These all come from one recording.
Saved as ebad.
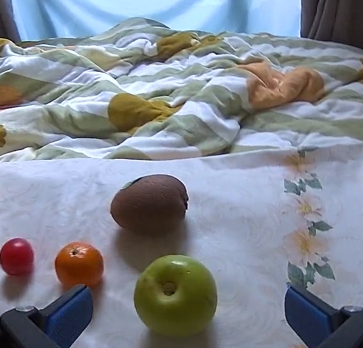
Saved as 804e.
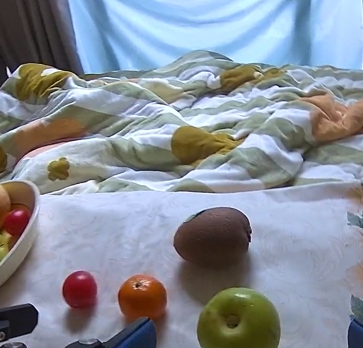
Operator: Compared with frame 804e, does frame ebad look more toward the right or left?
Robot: right
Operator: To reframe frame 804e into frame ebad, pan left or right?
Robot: right
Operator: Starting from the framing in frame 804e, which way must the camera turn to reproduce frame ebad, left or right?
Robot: right
